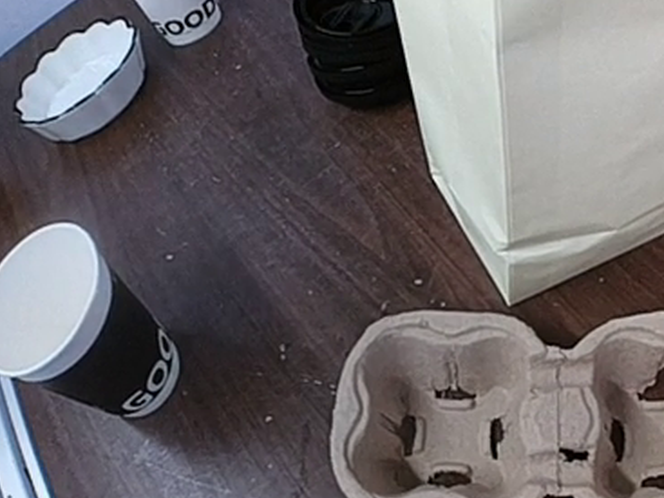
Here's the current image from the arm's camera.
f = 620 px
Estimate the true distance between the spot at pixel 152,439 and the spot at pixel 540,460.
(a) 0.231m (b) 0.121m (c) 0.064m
(a)
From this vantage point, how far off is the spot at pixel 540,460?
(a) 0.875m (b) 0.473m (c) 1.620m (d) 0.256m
(d)
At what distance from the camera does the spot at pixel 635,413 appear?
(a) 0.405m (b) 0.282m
(b)
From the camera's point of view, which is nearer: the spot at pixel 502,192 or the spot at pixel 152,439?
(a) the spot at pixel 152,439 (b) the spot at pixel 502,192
(b)
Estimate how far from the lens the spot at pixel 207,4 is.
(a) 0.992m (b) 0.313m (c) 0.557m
(c)
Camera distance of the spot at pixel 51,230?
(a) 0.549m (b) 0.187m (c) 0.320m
(c)
